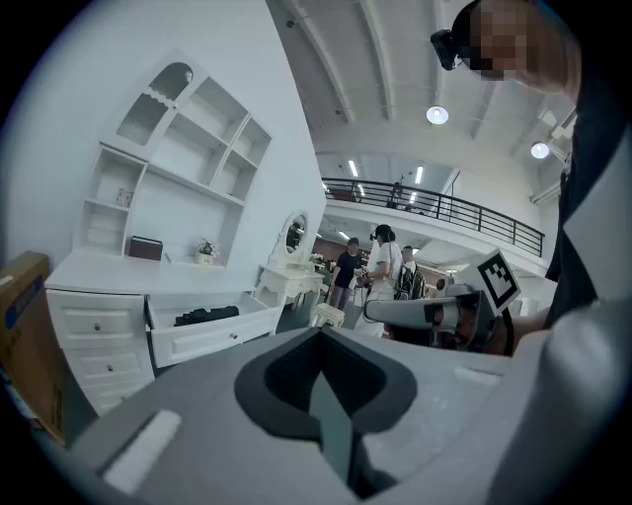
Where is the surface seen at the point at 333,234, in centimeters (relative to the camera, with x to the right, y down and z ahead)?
(65.8, -78.0, 599.8)

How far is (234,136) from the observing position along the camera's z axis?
0.778 metres

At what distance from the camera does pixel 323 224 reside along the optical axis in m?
5.705

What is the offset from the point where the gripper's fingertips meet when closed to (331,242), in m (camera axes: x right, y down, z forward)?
(0.594, -0.531, 6.162)

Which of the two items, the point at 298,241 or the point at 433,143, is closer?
the point at 298,241

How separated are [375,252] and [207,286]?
3.780 meters

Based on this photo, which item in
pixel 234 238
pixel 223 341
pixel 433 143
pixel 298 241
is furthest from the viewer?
pixel 433 143

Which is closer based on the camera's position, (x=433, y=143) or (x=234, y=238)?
(x=234, y=238)

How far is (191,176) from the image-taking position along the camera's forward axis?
0.804 m

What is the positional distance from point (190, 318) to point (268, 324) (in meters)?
0.383

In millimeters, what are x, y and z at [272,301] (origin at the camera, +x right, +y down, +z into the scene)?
(-540, 577, 1705)

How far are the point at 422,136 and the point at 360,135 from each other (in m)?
2.178

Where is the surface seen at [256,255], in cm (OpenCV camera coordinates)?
(-67.4, 2.9, 158.7)

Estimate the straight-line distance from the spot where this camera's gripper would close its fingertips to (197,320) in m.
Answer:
0.647

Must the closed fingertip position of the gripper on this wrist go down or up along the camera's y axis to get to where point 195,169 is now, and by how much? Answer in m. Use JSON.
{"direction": "up", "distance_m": 0.659}

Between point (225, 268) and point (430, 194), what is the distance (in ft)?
17.609

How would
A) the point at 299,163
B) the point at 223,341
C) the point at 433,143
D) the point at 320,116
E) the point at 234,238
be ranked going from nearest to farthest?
the point at 223,341 < the point at 234,238 < the point at 299,163 < the point at 433,143 < the point at 320,116

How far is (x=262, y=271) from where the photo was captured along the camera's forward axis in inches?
68.47

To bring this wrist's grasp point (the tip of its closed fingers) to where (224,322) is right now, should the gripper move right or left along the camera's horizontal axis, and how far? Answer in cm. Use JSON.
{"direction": "left", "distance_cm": 36.2}

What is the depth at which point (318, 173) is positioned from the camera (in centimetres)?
218.2

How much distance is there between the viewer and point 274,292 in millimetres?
1695

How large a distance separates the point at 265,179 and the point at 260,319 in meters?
1.311

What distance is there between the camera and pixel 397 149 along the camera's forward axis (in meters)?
4.074

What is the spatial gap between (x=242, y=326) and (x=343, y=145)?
19.248 feet

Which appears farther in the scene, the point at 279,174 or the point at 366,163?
the point at 366,163

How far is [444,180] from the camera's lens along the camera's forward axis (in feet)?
14.393

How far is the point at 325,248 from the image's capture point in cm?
633.4
